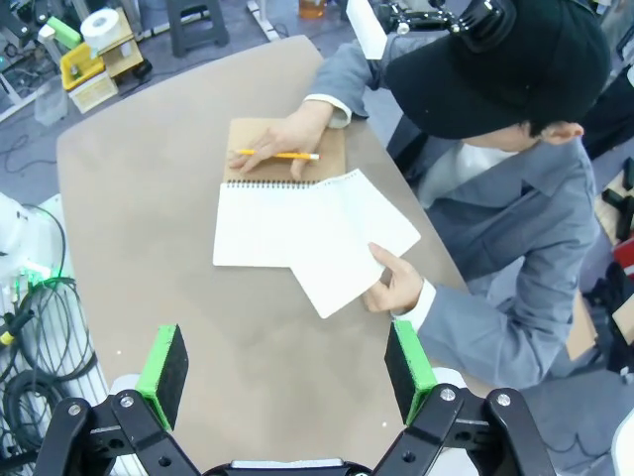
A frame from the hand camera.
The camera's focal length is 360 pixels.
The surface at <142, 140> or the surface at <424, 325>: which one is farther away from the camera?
The surface at <142, 140>.
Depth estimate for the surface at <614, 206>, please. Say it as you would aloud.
One thousand six hundred sixty-six millimetres.
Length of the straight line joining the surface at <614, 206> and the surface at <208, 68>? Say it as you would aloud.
Two thousand two hundred eighty-eight millimetres.
